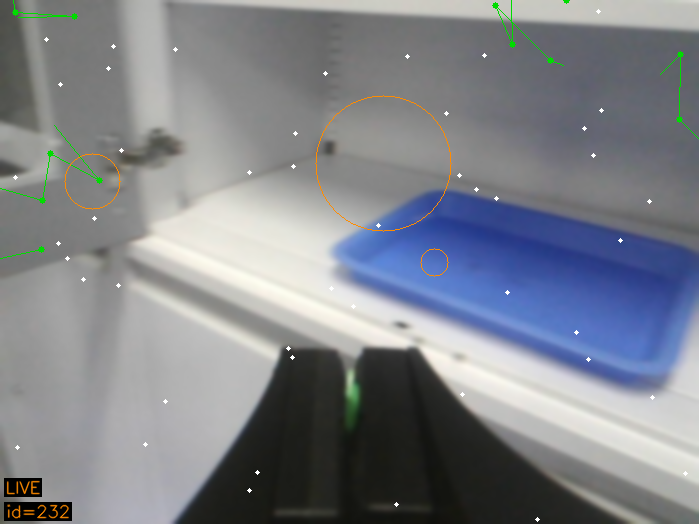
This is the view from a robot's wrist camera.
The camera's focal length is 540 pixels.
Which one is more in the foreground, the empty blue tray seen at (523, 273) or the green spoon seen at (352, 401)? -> the green spoon
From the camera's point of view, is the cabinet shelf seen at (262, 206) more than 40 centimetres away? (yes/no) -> yes
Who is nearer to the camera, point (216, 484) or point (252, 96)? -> point (216, 484)
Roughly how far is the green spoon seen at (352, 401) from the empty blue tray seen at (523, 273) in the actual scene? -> 52 centimetres
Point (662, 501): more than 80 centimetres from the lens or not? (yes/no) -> no
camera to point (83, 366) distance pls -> 86 centimetres
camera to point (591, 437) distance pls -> 39 centimetres
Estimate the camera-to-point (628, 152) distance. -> 72 centimetres
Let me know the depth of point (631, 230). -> 70 centimetres
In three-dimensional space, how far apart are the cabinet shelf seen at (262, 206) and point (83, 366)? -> 40 centimetres
